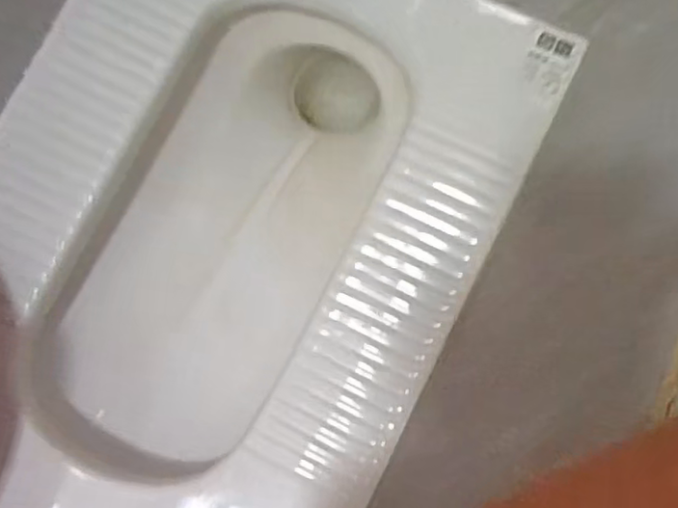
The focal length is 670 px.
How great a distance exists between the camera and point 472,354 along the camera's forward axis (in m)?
0.56

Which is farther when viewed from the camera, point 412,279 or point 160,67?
point 160,67

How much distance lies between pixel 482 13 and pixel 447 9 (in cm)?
3.2

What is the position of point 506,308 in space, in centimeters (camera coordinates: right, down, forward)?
(14.6, 4.9, 57.1)

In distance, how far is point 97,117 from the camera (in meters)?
0.63

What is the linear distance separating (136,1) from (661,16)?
478 millimetres

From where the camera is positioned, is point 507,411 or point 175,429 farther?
point 175,429

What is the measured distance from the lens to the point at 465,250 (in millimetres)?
567

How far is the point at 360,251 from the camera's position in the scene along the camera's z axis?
575 mm

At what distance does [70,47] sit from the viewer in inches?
24.85

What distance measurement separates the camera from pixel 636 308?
23.26 inches

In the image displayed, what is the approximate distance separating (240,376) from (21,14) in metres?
0.45

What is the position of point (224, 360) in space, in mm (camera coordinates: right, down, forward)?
(-121, 114, 702)

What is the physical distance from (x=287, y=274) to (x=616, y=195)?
0.35m

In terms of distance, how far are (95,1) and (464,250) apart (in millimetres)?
408

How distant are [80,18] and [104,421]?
0.37 m

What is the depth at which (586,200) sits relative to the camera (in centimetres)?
59.6

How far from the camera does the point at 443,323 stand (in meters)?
0.55

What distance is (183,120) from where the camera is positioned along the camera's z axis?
0.69m

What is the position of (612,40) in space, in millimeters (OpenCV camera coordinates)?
(248, -191, 612)
